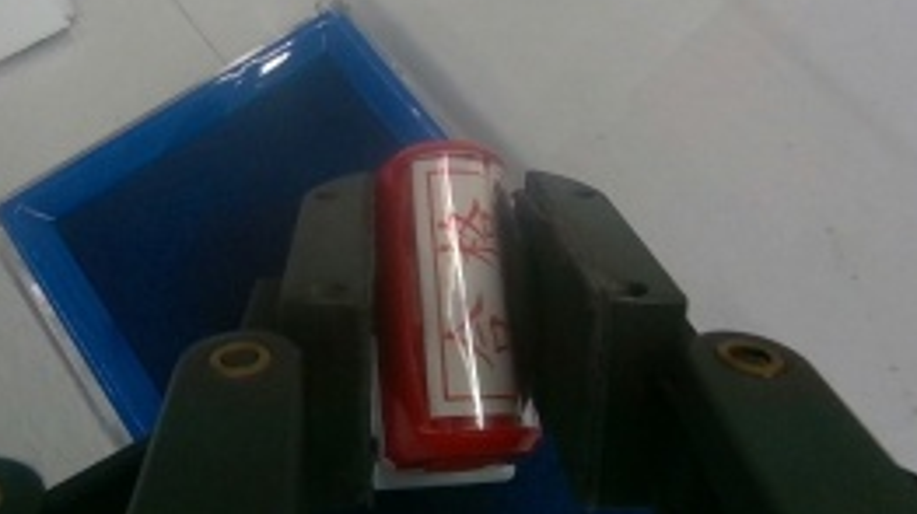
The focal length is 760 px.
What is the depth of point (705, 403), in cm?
6.4
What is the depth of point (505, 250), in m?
0.094
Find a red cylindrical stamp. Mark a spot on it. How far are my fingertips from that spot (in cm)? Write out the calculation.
Where the fingertips would meet: pixel (440, 239), depth ≈ 11.2 cm
Red cylindrical stamp: pixel (456, 414), depth ≈ 8.4 cm
Ahead = object depth - fingertip depth = 8.4 - 11.2 = -2.8 cm
Right of the fingertips ≈ 0.0 cm
Down from the fingertips ≈ 1.8 cm
Straight-line distance = sqrt(ahead^2 + right^2 + down^2) = sqrt((-2.8)^2 + 0.0^2 + 1.8^2) = 3.3 cm
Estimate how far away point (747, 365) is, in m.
0.069
